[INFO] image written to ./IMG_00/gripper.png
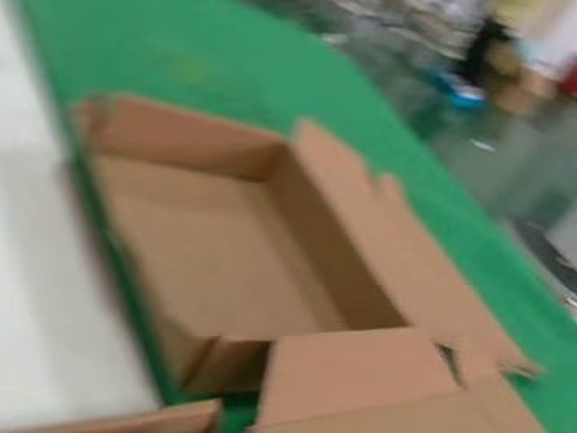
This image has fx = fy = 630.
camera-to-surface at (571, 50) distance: 6.50 m
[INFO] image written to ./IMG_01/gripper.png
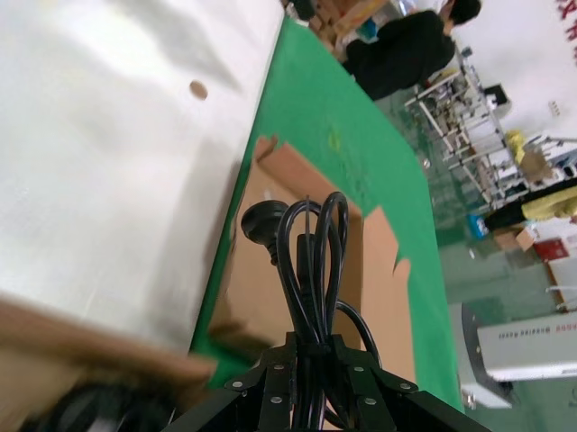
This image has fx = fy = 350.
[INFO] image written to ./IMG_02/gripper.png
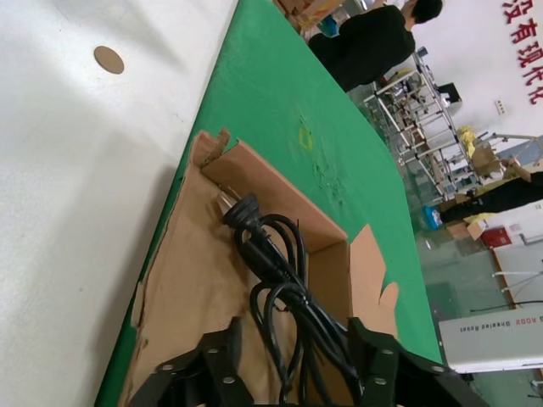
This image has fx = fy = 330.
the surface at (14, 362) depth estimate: 0.16 m
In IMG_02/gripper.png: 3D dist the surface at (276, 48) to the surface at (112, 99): 0.36 m
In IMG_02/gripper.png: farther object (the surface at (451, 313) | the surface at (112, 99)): the surface at (451, 313)
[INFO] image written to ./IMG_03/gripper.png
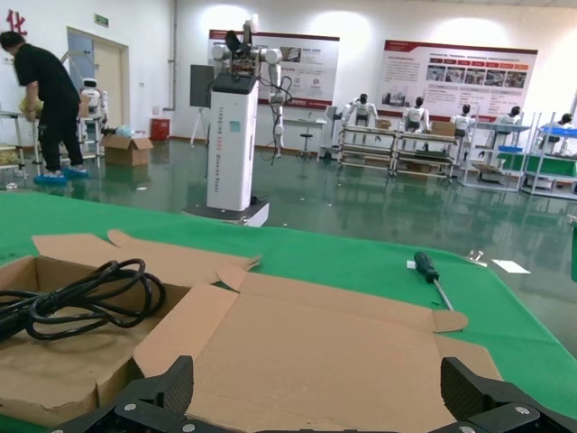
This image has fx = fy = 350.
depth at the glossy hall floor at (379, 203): 4.34 m
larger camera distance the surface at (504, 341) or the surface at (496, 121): the surface at (496, 121)
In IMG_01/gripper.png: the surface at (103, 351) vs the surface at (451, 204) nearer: the surface at (103, 351)
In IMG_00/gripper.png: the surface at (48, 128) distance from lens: 0.53 m
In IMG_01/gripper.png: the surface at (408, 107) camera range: 4.50 m
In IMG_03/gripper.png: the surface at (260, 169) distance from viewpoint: 5.56 m
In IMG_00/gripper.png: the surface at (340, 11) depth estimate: 5.21 m
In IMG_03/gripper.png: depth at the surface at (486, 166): 5.73 m
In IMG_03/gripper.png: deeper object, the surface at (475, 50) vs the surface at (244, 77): the surface at (475, 50)
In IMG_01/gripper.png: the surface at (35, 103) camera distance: 0.30 m
